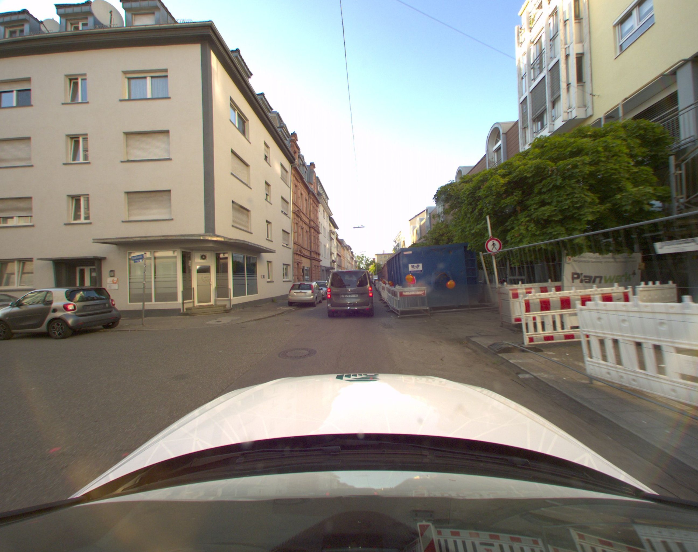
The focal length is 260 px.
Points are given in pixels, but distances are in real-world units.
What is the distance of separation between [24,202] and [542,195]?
20707 millimetres

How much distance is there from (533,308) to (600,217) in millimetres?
2983

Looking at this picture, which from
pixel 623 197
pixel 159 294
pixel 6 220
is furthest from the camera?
pixel 6 220

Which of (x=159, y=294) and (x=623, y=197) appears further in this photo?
(x=159, y=294)

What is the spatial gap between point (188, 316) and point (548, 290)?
43.8 feet

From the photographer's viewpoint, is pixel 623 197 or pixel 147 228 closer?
pixel 623 197

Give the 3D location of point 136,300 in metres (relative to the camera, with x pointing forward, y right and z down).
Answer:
(11.77, -9.78, 1.15)

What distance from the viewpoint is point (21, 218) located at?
12.4 meters

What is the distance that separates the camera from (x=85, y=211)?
39.9 ft

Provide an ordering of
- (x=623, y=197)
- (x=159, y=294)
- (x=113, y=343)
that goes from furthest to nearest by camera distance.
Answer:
1. (x=159, y=294)
2. (x=113, y=343)
3. (x=623, y=197)

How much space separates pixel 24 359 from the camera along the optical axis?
549cm

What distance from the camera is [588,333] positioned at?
3.52 meters

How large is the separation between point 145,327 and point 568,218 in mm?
13032

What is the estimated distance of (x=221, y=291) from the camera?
43.4ft

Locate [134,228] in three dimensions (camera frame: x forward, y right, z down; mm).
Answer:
(11816, -9940, -2057)

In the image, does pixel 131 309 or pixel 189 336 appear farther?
pixel 131 309

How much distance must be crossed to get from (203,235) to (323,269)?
87.3ft

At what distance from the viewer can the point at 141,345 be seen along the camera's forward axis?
6.43 metres

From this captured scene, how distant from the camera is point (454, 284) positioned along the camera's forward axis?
29.1 feet

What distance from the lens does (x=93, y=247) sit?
11865 mm

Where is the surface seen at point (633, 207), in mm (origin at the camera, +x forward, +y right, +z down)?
(5407, 5792, -1371)

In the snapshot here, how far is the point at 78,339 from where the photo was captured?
7.48 meters

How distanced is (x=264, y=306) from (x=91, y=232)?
844cm
